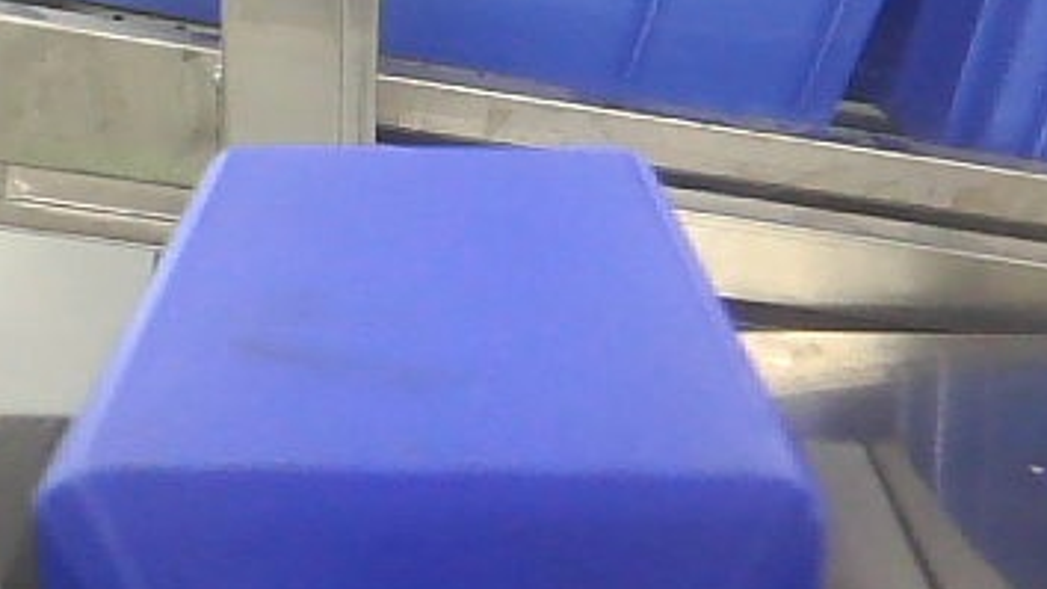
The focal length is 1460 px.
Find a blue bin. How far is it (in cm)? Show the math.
Pixel: (433, 525)
Opposite edges: (42, 566), (820, 566)
Span in pixels = 820 − 42 = 778 px
Physical span ≈ 4.0 cm
Depth = focal length × physical span ÷ span in pixels = 1460 × 4.0 ÷ 778 = 7.5 cm
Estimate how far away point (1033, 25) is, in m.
0.689
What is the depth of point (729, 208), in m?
0.650
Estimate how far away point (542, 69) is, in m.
0.718
